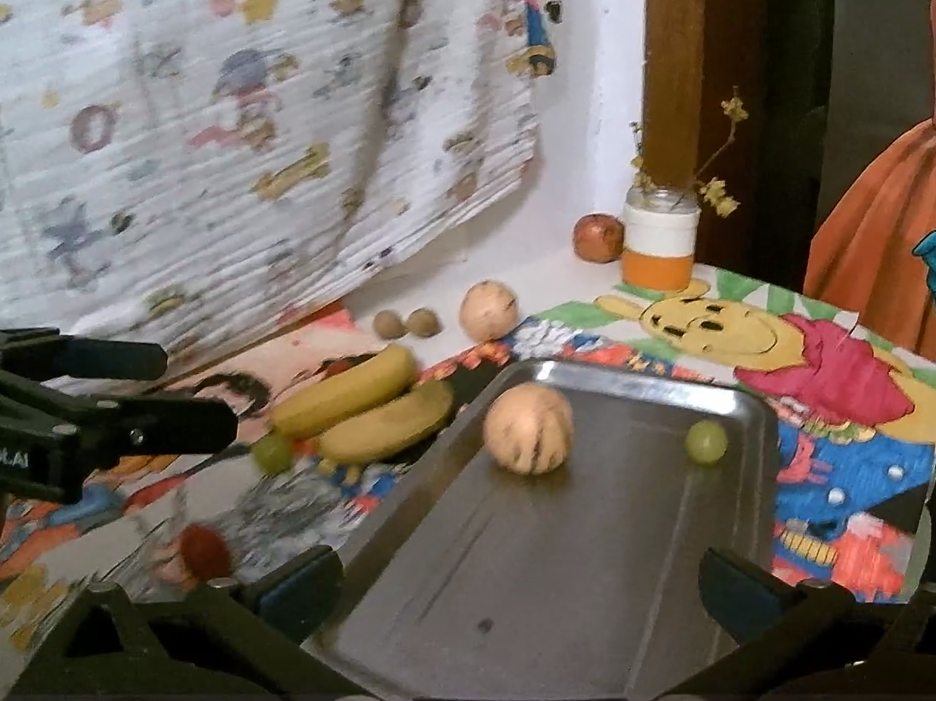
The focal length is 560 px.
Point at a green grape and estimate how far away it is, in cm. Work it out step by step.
Location: (706, 442)
Endpoints: (706, 420), (706, 466)
Apparent size = 466 - 420 = 46 px
True size ≈ 2.9 cm
Depth = focal length * true size / apparent size = 560 * 2.9 / 46 = 35.3 cm
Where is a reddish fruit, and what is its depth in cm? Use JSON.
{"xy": [597, 237], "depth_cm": 64.1}
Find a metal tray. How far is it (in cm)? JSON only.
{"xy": [588, 559], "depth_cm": 27.8}
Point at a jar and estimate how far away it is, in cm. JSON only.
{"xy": [660, 242], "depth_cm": 55.3}
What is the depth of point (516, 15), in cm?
45.9
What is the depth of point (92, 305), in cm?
31.5
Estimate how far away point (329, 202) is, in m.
0.426
